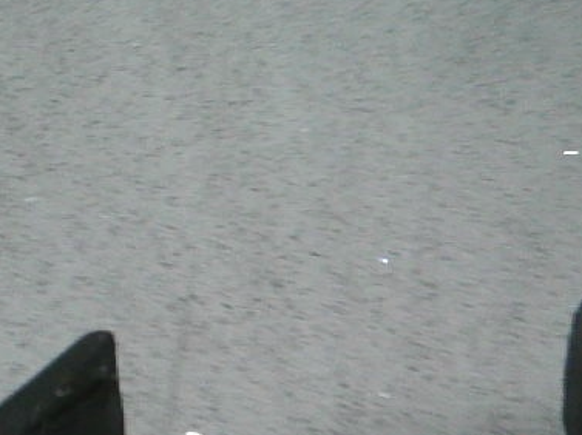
Need depth of the spot at pixel (68,118) from the camera. Give it in meters. Answer in a sentence.
=> From where the picture was taken, the spot at pixel (68,118) is about 0.445 m away.
Depth of the spot at pixel (505,224) from the viewer? Give it in meters. Answer in a sentence.
=> The depth of the spot at pixel (505,224) is 0.383 m.
Judging by depth only, is the spot at pixel (0,187) nearer to the viewer than the spot at pixel (0,387)?
=> nope
How far off is the spot at pixel (164,366) from whoever took this picture? Give it in meters. Answer in a sentence.
=> In camera coordinates, the spot at pixel (164,366) has a depth of 0.359 m.
Find the depth of the spot at pixel (534,241). Give it in meters. Answer in a sentence.
=> Along the camera's viewing axis, the spot at pixel (534,241) is 0.376 m out.
Please determine how far apart the spot at pixel (0,187) and the spot at pixel (68,118) are. Give it in meters. Answer in a sentence.
=> The actual distance between the spot at pixel (0,187) and the spot at pixel (68,118) is close to 0.055 m.
Find the depth of the spot at pixel (192,420). Give it in meters. Answer in a sentence.
=> The spot at pixel (192,420) has a depth from the camera of 0.344 m.
